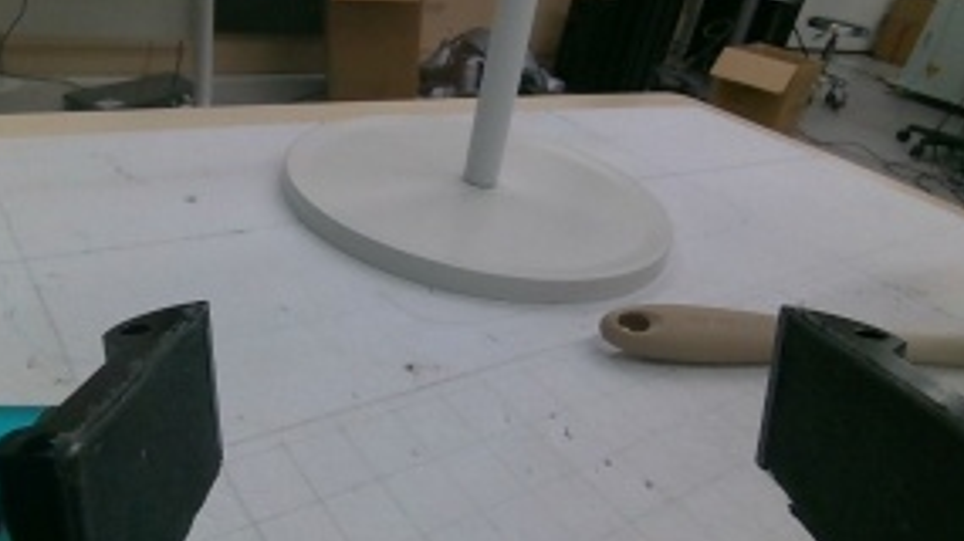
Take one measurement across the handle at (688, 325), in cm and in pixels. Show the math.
True size ~ 2.2 cm
Opposite edges: (685, 359), (690, 305)
Apparent size = sqrt((690 - 685)**2 + (359 - 305)**2) = 54 px
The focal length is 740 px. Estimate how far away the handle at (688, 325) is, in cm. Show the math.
Distance = focal length * true size / apparent size = 740 * 2.2 / 54 = 30.1 cm
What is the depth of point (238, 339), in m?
0.26
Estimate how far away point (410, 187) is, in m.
0.38
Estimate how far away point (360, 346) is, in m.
0.27
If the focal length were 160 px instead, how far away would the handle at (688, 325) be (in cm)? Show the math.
Distance = focal length * true size / apparent size = 160 * 2.2 / 54 = 6.5 cm
